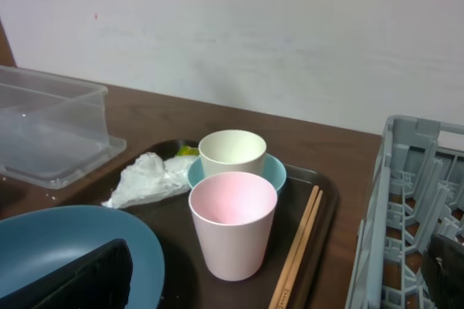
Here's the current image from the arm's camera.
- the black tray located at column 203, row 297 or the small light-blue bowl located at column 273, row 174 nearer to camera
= black tray
